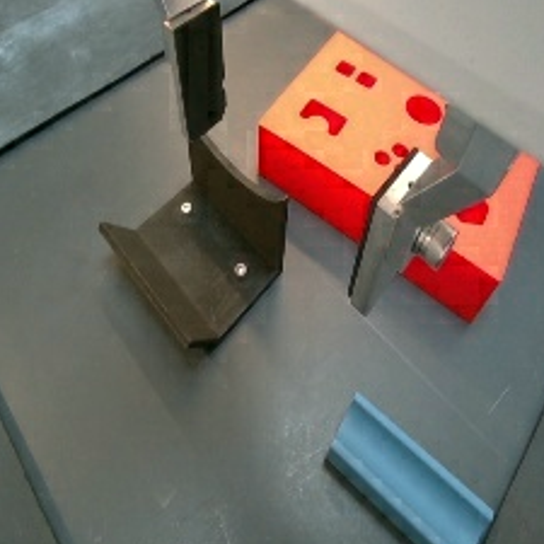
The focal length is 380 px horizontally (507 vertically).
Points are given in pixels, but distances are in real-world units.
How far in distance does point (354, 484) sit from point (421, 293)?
5.71 inches

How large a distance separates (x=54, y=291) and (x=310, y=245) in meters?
0.232

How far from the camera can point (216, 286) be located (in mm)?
326

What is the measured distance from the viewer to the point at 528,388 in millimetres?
305

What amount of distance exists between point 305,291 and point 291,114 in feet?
0.426

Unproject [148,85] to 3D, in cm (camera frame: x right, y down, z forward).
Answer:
(-15.1, -17.2, 45.4)

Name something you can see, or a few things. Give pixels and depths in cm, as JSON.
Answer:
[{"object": "board", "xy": [320, 165], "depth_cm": 33.8}]

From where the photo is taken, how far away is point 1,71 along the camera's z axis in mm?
386

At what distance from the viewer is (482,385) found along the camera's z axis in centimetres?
30.5

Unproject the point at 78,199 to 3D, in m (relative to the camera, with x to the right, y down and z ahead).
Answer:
(-0.194, -0.055, 0.370)

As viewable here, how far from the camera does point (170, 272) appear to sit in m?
0.329

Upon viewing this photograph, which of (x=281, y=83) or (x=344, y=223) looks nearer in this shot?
(x=344, y=223)

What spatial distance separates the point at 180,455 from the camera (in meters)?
0.270

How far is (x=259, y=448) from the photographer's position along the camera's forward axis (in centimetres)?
27.5

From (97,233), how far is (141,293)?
0.235 ft

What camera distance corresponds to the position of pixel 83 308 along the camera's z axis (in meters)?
0.317

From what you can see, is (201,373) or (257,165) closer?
(201,373)

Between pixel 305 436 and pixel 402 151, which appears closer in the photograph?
pixel 305 436
